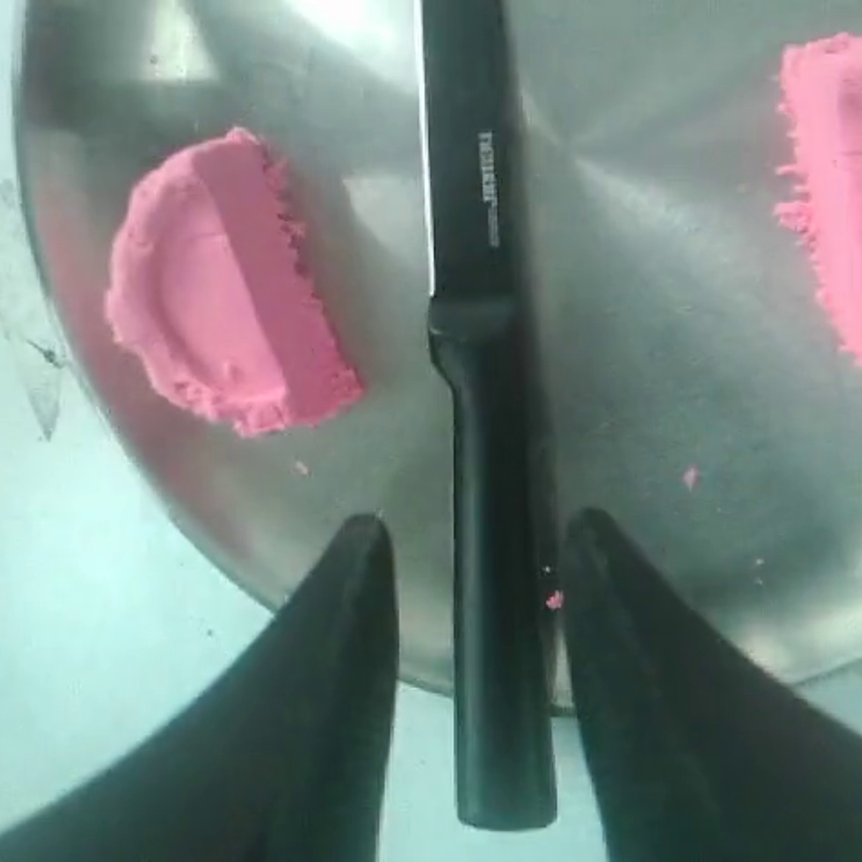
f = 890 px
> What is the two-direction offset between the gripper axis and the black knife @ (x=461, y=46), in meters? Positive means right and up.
(0.001, 0.077)
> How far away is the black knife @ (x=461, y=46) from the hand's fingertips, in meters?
0.138
